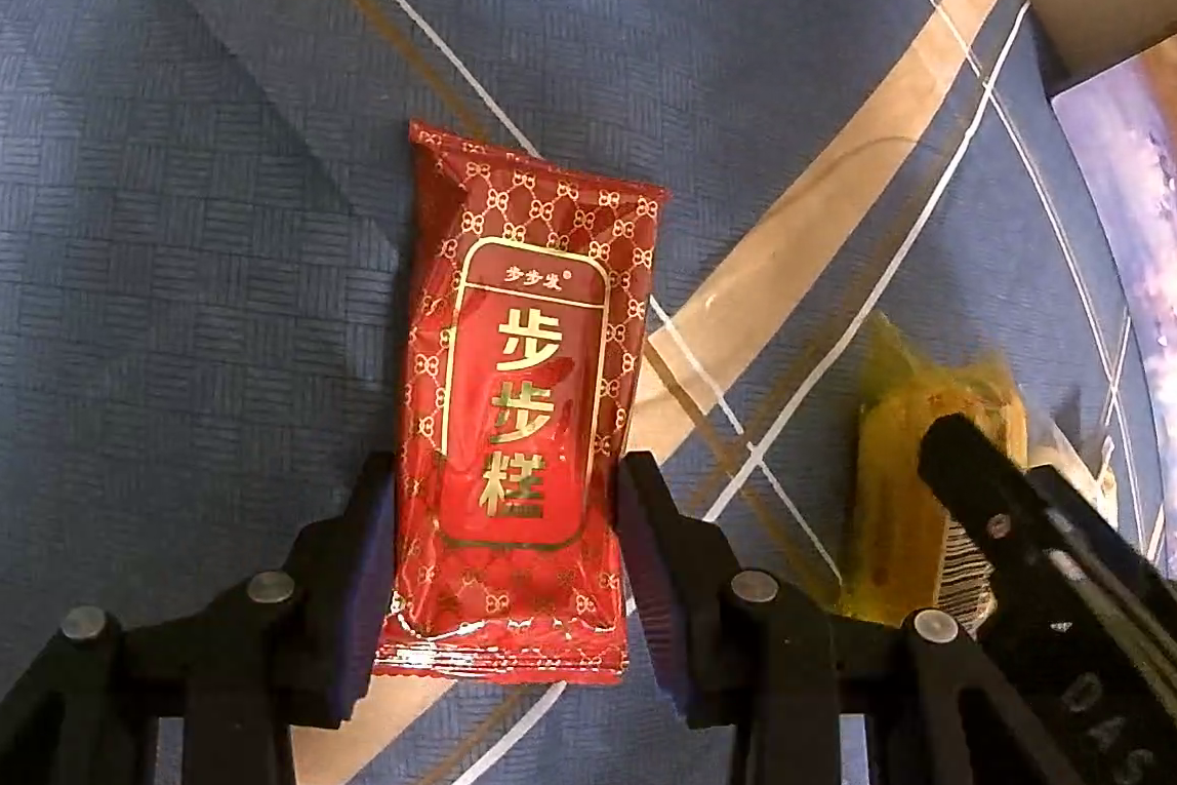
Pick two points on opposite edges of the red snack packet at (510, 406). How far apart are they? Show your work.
Actual span ≈ 4.4 cm
Opposite edges: (404, 398), (628, 415)
Span in the image = √((628 − 404)² + (415 − 398)²) = 225 px
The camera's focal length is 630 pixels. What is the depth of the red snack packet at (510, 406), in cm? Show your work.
Depth = focal length × actual span ÷ span in the image = 630 × 4.4 ÷ 225 = 12.3 cm
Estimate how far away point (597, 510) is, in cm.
11.7
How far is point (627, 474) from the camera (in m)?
0.110
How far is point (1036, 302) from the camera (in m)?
0.213
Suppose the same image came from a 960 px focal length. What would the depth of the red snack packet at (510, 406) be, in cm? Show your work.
Depth = focal length × actual span ÷ span in the image = 960 × 4.4 ÷ 225 = 18.8 cm
